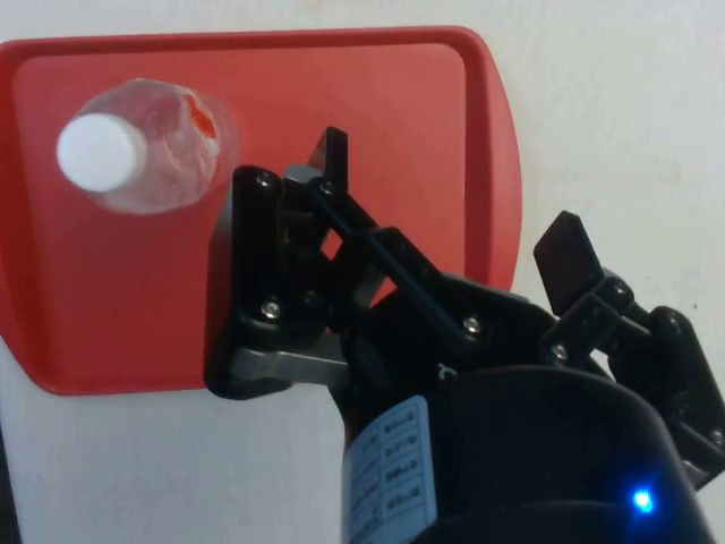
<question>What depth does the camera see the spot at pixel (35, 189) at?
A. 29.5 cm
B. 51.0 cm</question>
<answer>B</answer>
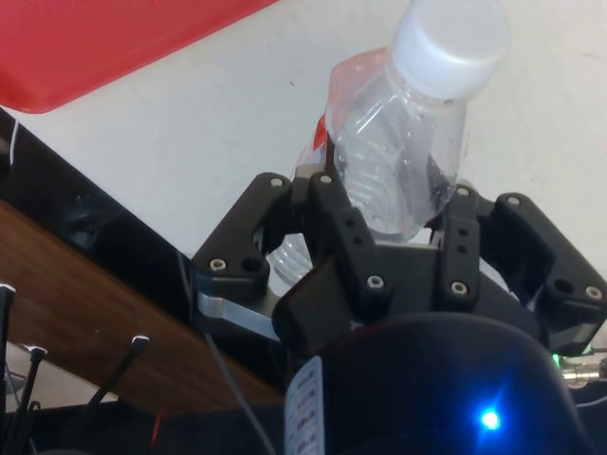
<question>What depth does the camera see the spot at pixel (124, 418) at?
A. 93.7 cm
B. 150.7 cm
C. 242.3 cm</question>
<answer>B</answer>
